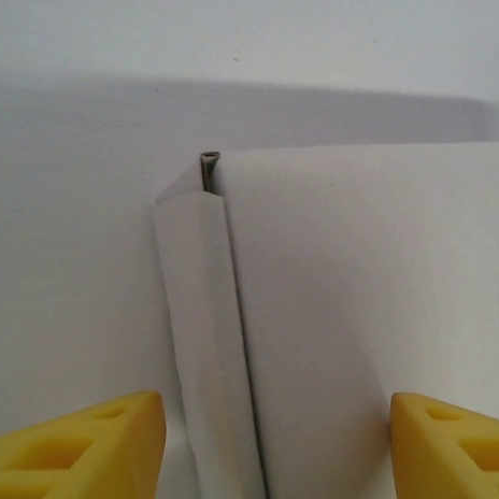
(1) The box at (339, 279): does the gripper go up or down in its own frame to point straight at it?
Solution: The gripper should go up.
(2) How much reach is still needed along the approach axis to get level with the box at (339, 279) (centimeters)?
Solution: 1.3 cm in the pointing direction.
